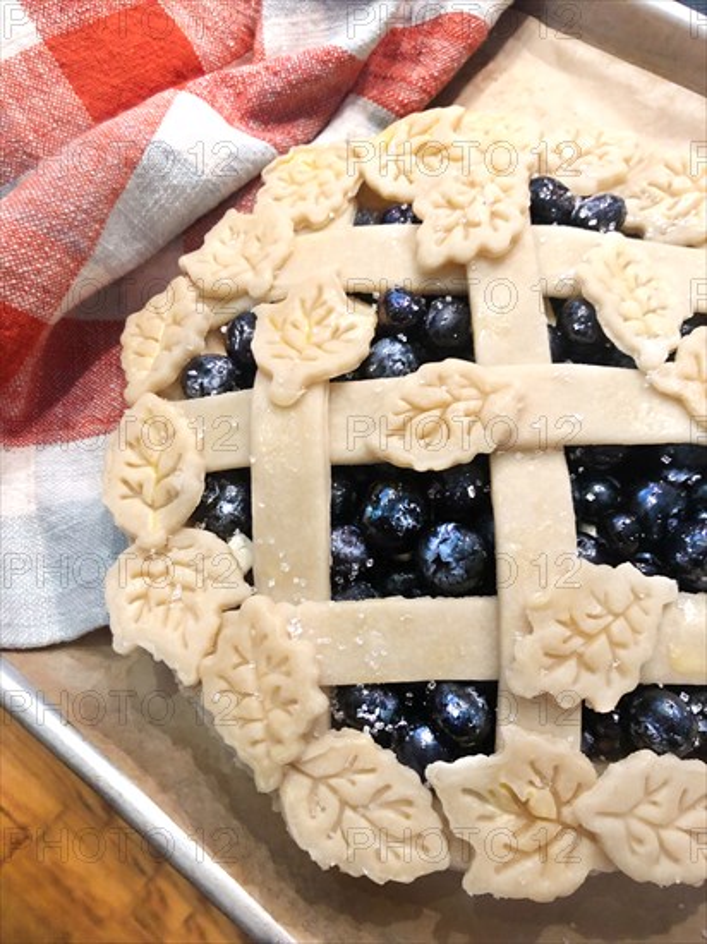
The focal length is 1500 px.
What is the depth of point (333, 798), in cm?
32.7
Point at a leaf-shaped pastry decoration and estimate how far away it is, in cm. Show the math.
Location: (263, 689)
Endpoints: (256, 596), (271, 788)
Apparent span = sqrt((271 - 256)^2 + (788 - 596)^2) = 193 px
True span ≈ 4.2 cm
Depth = focal length * true span / apparent span = 1500 * 4.2 / 193 = 32.6 cm
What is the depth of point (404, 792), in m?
0.322
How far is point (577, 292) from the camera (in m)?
0.337
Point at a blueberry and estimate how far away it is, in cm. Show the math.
Location: (452, 560)
Endpoints: (433, 527), (472, 593)
Apparent span = sqrt((472 - 433)^2 + (593 - 527)^2) = 77 px
True span ≈ 1.6 cm
Depth = focal length * true span / apparent span = 1500 * 1.6 / 77 = 31.2 cm
